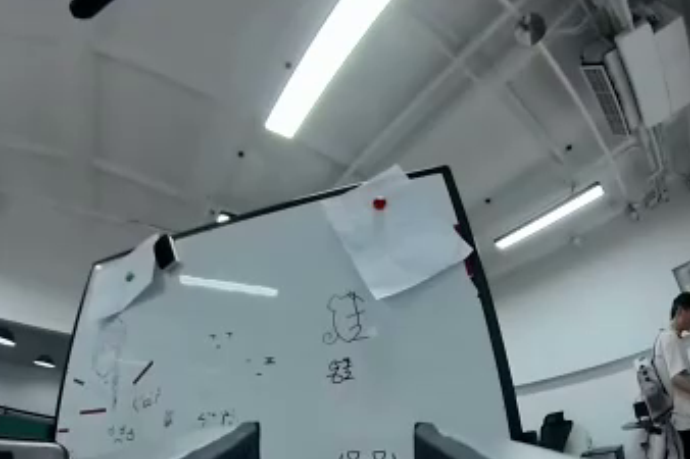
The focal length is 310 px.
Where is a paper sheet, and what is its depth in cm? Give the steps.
Pixel: (401, 241)
Edge pixels: (350, 255), (438, 206)
Size in pixels = sqrt((438 - 350)^2 + (255 - 206)^2) = 101 px
True size: about 21.6 cm
Distance = focal length * true size / size in pixels = 310 * 21.6 / 101 = 66.3 cm
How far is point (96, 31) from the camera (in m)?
1.737
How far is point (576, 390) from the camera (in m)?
3.053
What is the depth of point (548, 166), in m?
2.755
